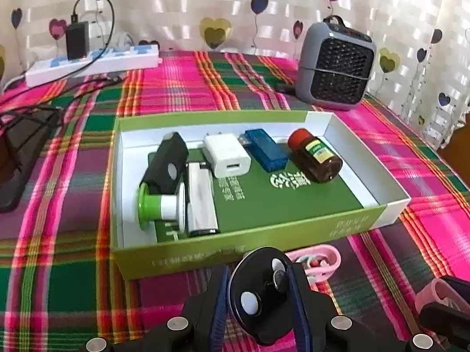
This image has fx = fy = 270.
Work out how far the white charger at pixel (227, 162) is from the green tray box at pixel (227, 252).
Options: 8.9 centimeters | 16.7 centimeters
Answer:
8.9 centimeters
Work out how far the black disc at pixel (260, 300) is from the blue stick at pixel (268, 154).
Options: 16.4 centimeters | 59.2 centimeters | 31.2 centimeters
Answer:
16.4 centimeters
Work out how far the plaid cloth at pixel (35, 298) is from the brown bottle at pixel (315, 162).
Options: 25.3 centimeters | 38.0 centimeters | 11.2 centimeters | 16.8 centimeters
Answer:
25.3 centimeters
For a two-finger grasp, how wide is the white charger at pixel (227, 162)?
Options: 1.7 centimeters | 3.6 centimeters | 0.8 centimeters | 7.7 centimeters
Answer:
3.6 centimeters
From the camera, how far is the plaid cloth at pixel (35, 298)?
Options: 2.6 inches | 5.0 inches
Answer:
5.0 inches
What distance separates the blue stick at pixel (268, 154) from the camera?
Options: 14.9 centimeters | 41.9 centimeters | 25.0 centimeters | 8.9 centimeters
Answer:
25.0 centimeters
